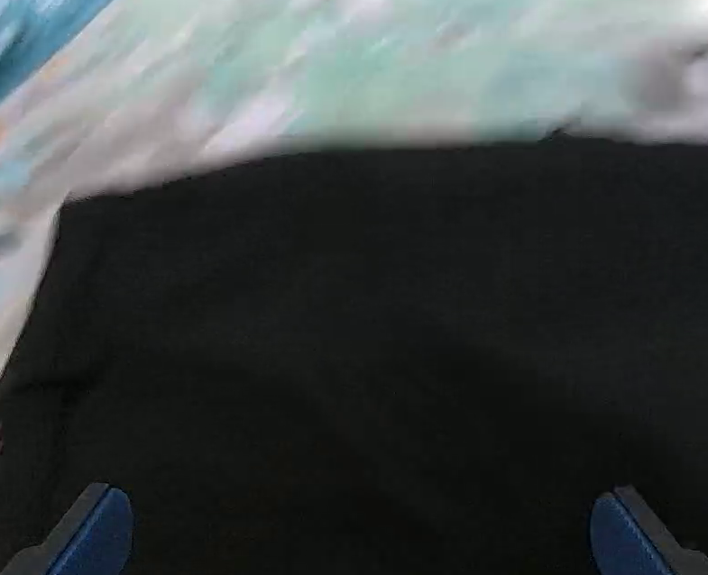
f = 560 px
Please verify whether the lens is less than 20in from the spot at [542, 70].
(A) No (B) Yes

B

Does the spot at [232, 48] sit beyond the 20in mark from the camera?
(A) Yes (B) No

B

From the camera, how far is the spot at [252, 291]?
(A) 7.2in (B) 4.2in (C) 2.5in

A

what is distance of the spot at [114, 437] to the camera
(A) 1.3in (B) 2.7in (C) 0.6in (D) 5.8in

D

How far does the camera sit from the spot at [83, 86]?
(A) 25.9in (B) 50.5in (C) 13.2in

C

what's the real distance the spot at [280, 563] to the spot at [83, 86]
(A) 13.6in (B) 9.6in (C) 6.8in

A

